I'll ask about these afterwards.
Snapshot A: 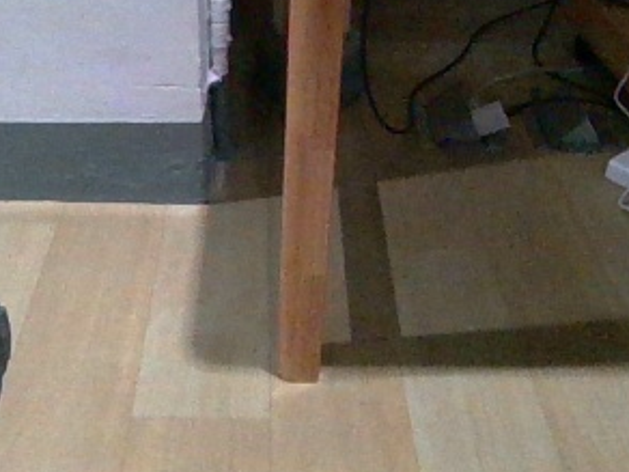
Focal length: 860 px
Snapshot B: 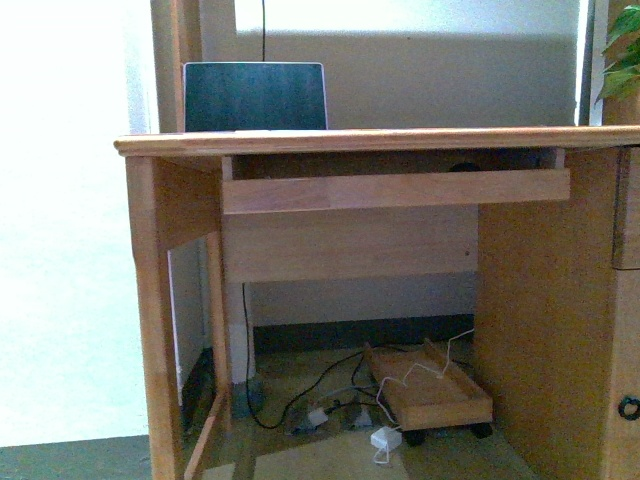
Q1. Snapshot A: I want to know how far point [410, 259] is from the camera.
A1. 927mm

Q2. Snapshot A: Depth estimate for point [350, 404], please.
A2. 767mm

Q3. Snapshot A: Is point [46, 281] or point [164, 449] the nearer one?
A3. point [164, 449]

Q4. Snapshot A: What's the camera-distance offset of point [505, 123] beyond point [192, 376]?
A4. 372mm

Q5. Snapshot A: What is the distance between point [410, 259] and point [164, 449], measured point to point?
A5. 340mm

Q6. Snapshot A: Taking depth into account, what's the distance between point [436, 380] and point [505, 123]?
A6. 482mm

